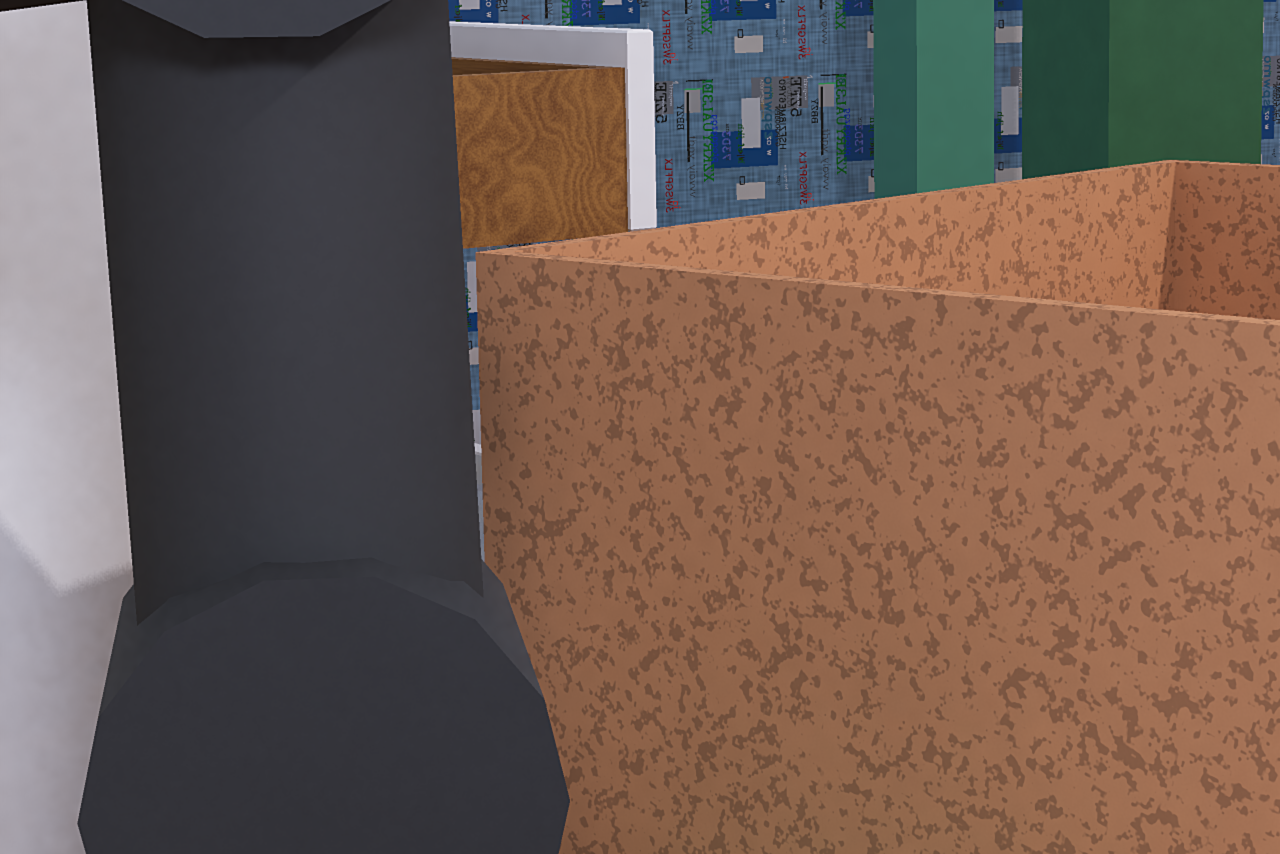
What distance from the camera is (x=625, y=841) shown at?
3.034 ft

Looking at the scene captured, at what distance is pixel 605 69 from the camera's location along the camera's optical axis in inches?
44.76

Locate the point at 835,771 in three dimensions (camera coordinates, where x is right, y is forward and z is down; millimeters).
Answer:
(57, 860, 101)

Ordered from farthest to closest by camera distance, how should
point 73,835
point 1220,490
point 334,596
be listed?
1. point 73,835
2. point 1220,490
3. point 334,596

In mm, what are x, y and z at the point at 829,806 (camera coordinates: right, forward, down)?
(56, 864, 112)

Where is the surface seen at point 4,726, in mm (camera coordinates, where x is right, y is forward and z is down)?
(-219, 1015, 103)

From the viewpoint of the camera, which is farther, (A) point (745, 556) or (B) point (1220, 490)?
(A) point (745, 556)

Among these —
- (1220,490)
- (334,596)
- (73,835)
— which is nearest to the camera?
(334,596)

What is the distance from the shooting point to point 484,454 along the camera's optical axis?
0.94 meters

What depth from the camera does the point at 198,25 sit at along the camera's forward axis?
2.016ft

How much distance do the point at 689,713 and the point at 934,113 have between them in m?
2.32

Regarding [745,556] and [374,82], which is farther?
[745,556]

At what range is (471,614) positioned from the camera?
2.122 ft

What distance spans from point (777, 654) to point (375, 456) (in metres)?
0.24

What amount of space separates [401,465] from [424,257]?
0.154 feet

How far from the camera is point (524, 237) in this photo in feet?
3.70

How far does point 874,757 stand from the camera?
849 mm

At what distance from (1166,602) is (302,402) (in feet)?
0.83

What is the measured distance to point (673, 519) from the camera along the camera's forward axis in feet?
2.92

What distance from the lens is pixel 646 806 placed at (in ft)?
3.01

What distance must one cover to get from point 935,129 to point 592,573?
7.549ft

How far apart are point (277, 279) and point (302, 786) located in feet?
0.36

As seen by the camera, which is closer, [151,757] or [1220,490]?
[151,757]
